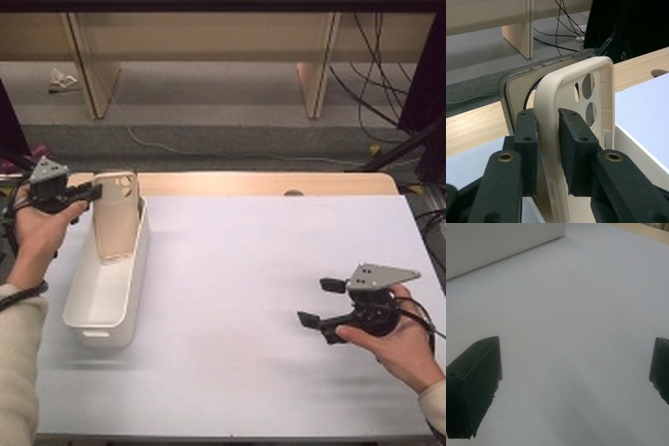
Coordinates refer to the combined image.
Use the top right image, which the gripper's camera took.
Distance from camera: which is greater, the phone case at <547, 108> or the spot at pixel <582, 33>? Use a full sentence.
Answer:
Out of the phone case at <547, 108> and the spot at pixel <582, 33>, the one further from the camera is the spot at pixel <582, 33>.
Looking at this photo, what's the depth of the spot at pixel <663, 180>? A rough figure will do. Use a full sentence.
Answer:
In this image, the depth of the spot at pixel <663, 180> is roughly 14 centimetres.
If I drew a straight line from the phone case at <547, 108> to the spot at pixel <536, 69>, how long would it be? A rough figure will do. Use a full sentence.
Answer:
Measured point to point, the phone case at <547, 108> and the spot at pixel <536, 69> are 2 centimetres apart.
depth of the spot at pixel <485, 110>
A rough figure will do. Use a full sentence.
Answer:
In this image, the depth of the spot at pixel <485, 110> is roughly 35 centimetres.
